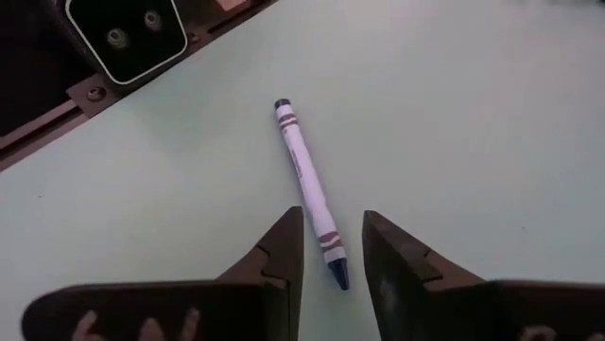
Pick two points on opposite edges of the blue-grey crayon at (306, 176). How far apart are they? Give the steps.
Physical span ~ 9.3 cm
Endpoints: (278, 99), (347, 289)
Apparent span = sqrt((347 - 278)**2 + (289 - 99)**2) = 202 px
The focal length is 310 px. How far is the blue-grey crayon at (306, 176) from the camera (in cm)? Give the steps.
Distance = focal length * physical span / apparent span = 310 * 9.3 / 202 = 14.3 cm
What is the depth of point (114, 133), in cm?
14.1
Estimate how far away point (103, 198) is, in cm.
12.7
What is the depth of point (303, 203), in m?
0.135
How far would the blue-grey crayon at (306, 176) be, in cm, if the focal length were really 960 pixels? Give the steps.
Distance = focal length * physical span / apparent span = 960 * 9.3 / 202 = 44.2 cm
